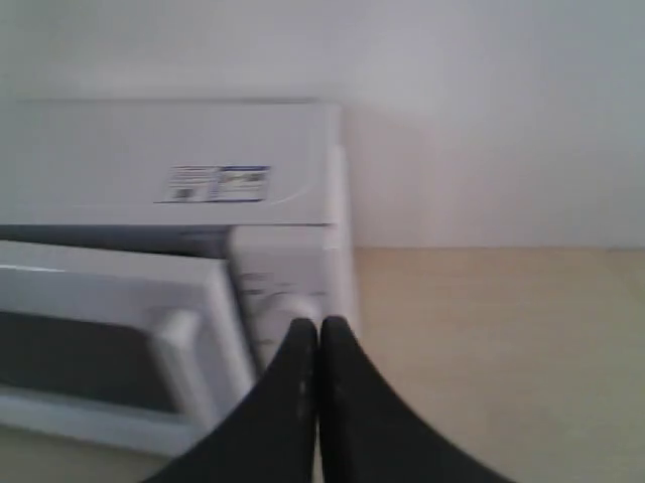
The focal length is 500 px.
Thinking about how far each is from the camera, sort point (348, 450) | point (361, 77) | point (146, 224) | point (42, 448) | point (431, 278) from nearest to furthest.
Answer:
point (348, 450) → point (146, 224) → point (42, 448) → point (361, 77) → point (431, 278)

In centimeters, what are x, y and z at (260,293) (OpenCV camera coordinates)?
(-4.7, 5.7, 39.0)

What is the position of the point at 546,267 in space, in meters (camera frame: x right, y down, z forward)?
(0.324, 0.066, 0.717)

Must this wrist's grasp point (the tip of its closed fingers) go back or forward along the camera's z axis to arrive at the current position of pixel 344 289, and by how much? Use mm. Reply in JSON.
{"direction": "forward", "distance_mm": 279}

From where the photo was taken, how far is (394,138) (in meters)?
0.660

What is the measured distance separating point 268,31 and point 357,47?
10.8cm

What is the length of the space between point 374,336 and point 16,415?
1.311ft

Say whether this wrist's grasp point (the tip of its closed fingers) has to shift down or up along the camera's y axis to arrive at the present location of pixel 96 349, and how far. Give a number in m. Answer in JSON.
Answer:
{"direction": "down", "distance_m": 0.077}

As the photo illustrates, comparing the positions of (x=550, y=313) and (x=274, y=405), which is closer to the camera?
(x=274, y=405)

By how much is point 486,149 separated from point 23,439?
2.102 ft

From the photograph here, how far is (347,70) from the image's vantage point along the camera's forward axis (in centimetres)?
61.5

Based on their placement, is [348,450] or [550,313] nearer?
[348,450]

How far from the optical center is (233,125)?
559 millimetres

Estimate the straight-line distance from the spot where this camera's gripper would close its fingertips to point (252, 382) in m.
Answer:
0.351

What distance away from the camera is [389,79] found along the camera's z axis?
2.022ft

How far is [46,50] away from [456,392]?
0.646 m

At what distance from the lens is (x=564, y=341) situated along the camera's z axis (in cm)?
59.9

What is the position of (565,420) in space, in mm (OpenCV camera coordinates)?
(250, 203, 511)

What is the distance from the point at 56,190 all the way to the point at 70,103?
246 mm

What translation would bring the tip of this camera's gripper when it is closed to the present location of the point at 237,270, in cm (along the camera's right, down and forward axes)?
(-6.3, 0.6, 25.9)

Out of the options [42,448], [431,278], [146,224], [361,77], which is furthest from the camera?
[431,278]

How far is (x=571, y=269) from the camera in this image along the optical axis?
0.712 m

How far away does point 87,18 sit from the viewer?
0.609 metres

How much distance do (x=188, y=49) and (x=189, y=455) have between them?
62.3 centimetres

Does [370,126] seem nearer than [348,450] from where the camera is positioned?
No

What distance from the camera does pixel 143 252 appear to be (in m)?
0.416

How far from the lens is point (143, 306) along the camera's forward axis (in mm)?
360
